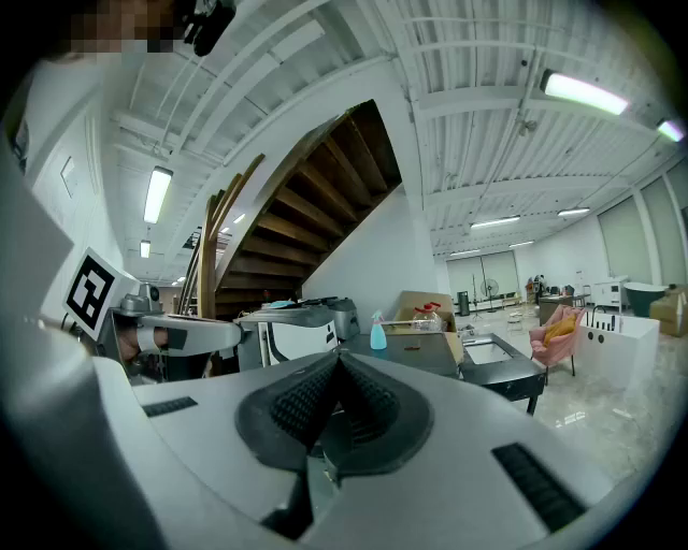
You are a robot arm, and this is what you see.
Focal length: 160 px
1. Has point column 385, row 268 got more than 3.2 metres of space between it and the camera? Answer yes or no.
No.
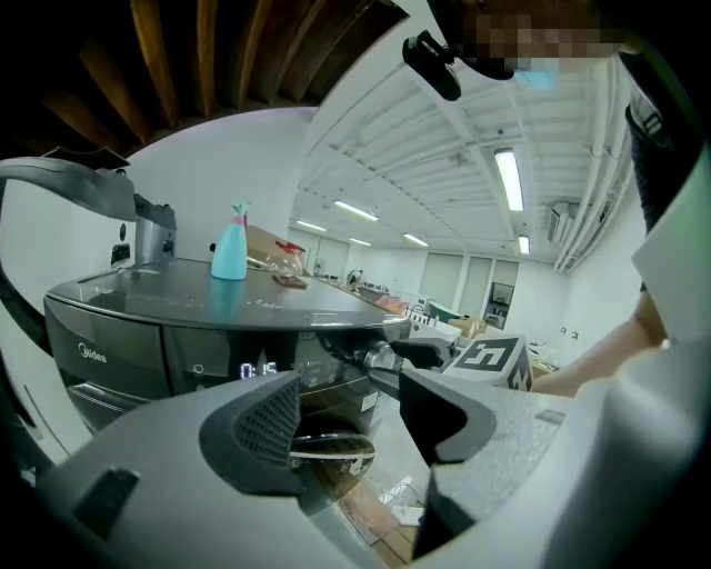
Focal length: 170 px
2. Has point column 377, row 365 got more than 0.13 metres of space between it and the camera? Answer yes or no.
Yes.
